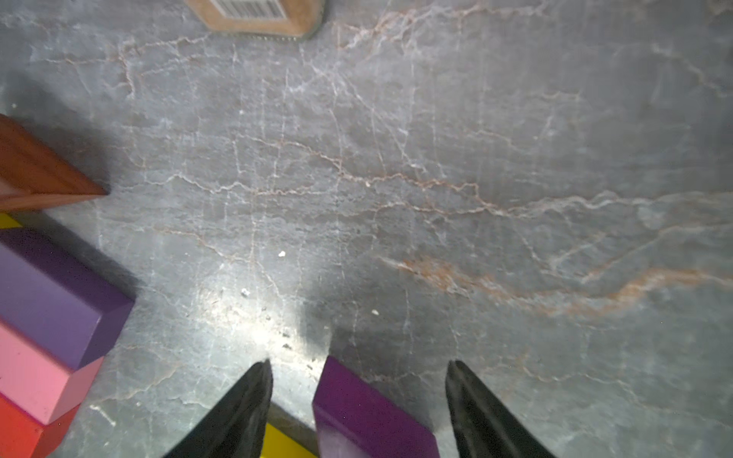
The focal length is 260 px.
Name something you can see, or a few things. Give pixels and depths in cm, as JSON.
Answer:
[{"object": "purple wedge", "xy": [365, 409], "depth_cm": 10.0}]

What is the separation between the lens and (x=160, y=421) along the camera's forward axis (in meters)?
0.13

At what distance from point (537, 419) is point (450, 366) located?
0.165ft

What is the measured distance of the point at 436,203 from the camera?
104mm

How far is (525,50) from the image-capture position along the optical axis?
9.6 centimetres

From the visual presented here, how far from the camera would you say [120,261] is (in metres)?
0.12

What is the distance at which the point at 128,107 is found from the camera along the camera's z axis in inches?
4.38

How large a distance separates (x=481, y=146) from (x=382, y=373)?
0.10 m

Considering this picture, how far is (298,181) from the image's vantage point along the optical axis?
108 mm

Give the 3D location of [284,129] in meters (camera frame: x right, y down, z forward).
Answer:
(-0.031, -0.038, 0.106)

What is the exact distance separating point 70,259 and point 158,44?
0.10 meters

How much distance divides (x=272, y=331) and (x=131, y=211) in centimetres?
8.2

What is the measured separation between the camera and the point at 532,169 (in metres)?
0.10

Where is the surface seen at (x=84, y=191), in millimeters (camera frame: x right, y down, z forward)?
(-117, -14, 109)

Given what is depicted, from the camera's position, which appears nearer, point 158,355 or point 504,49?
point 504,49

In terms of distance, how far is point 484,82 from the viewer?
9.8cm

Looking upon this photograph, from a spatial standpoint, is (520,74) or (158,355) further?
(158,355)
